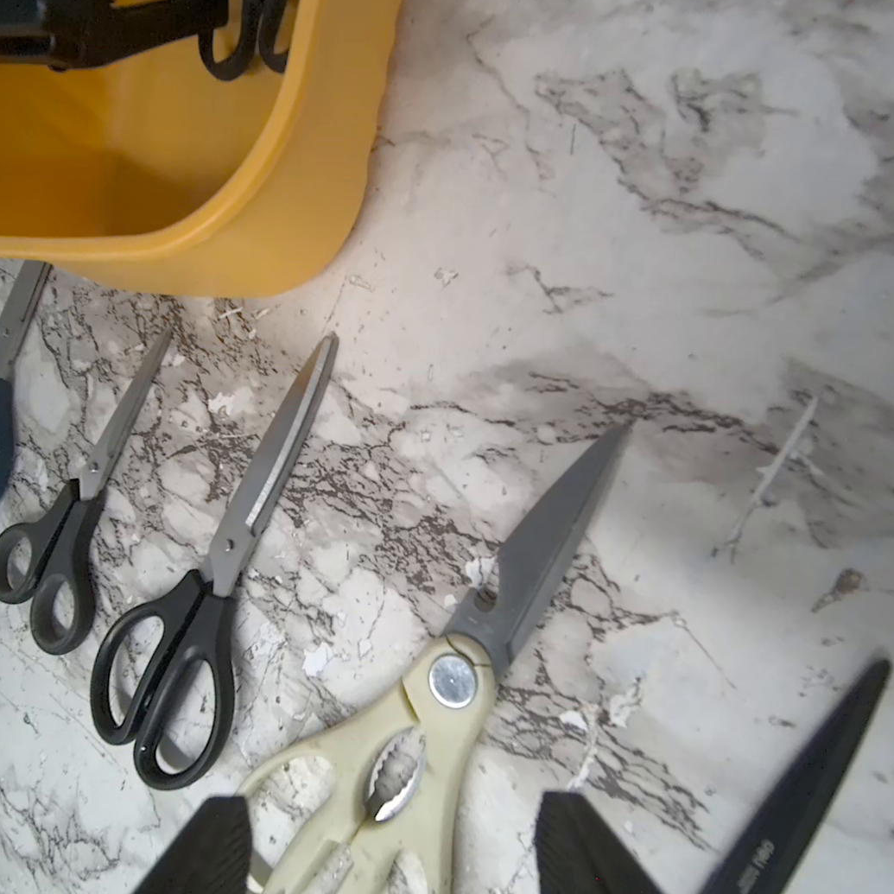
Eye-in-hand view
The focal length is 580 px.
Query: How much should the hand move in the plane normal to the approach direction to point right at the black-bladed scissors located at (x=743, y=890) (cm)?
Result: The sideways and vertical offset from the gripper's axis to the black-bladed scissors located at (x=743, y=890) is 9.2 cm to the right and 5.7 cm down.
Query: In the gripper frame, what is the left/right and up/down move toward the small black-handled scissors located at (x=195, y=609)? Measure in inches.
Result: Shift 2.6 in to the left and 1.6 in down.
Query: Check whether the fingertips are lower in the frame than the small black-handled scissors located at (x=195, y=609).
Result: Yes.
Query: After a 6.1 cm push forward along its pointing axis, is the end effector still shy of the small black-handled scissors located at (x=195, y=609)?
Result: Yes.
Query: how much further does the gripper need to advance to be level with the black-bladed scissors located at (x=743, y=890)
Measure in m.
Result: 0.027 m from the fingertips.
